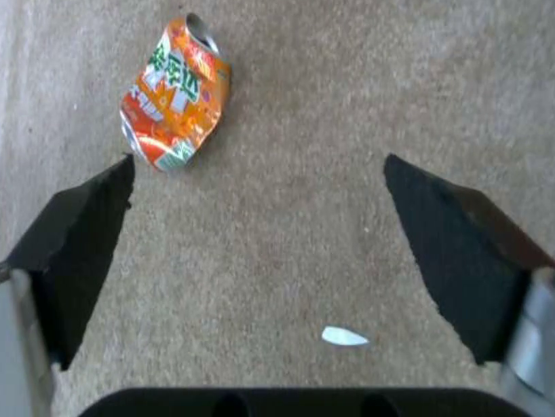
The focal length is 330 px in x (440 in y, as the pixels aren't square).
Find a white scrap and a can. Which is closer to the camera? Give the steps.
White scrap: at (345, 337), depth ≈ 21.9 cm
Can: at (174, 102), depth ≈ 30.3 cm
Compare the depths: 21.9 < 30.3
Answer: white scrap
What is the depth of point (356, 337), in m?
0.216
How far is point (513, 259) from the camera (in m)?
0.073
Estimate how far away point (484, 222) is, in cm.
8.3
